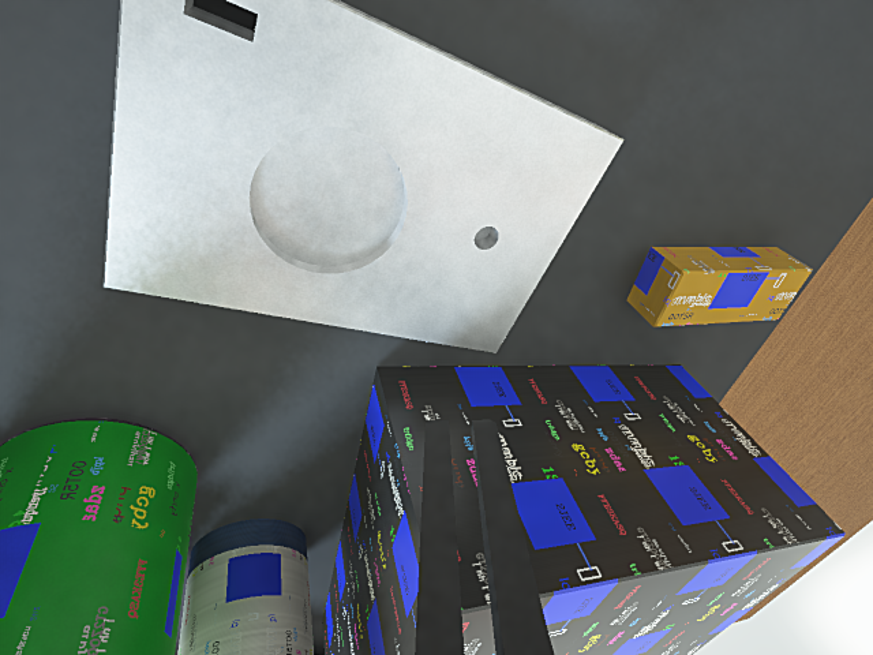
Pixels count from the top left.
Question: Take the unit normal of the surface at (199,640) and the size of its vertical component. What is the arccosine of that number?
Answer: Approximately 90 degrees.

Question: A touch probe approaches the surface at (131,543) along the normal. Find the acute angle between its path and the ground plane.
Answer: Approximately 0 degrees.

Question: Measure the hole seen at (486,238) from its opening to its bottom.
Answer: Approximately 0.7 cm.

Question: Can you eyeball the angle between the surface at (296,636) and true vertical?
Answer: Approximately 0 degrees.

